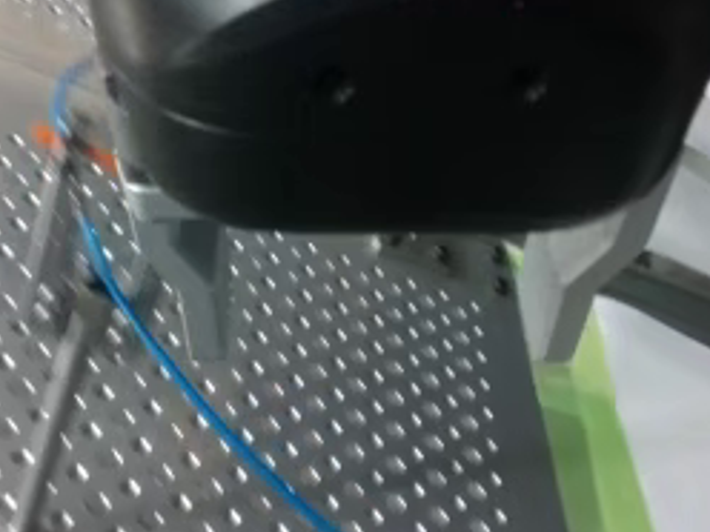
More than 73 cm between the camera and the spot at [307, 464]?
No
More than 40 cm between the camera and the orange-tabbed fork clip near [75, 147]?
No
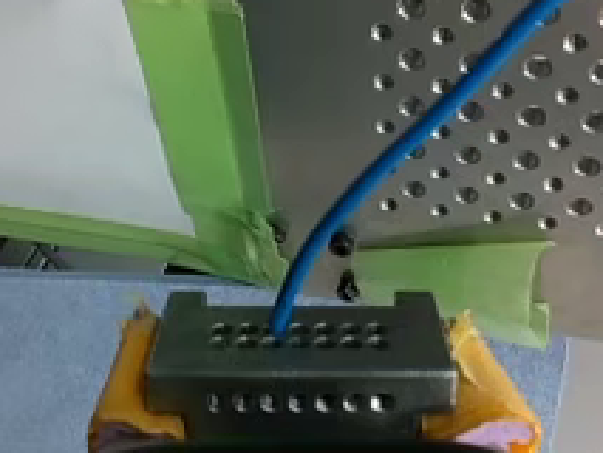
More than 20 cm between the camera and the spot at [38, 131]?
Yes
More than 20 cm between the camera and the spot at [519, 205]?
Yes
